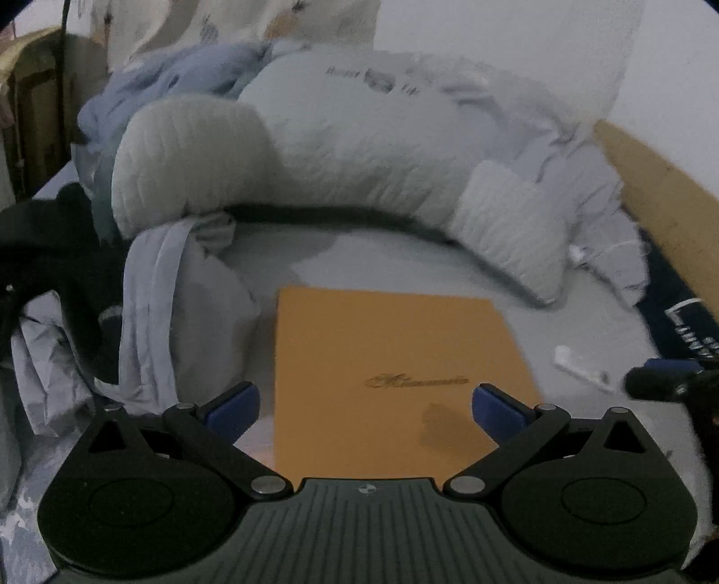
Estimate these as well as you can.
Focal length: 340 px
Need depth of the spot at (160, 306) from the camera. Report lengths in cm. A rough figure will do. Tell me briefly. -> Approximately 23 centimetres.
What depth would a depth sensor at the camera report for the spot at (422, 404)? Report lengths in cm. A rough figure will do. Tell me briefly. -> Approximately 31 centimetres.
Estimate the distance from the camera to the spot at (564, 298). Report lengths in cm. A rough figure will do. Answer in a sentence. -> It's roughly 60 centimetres from the lens.
